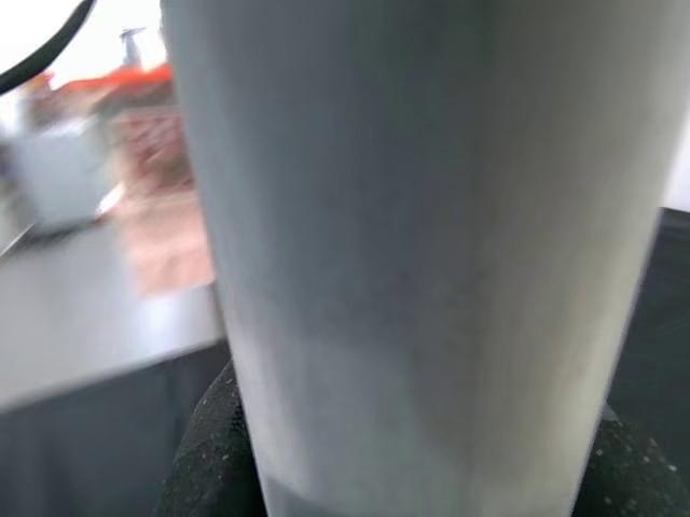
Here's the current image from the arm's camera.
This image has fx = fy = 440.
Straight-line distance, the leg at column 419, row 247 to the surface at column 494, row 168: 1.1 cm.
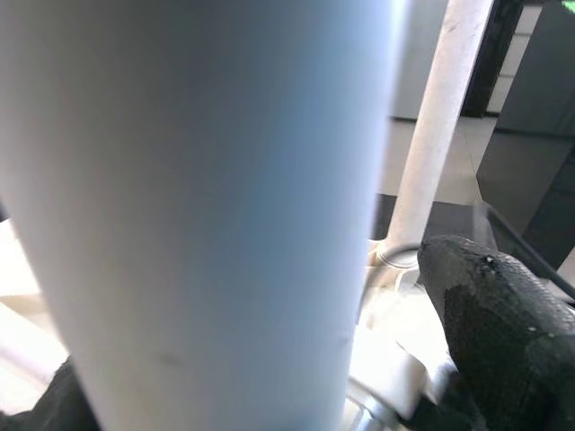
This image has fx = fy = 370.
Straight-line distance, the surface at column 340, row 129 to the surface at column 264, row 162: 1.3 cm.
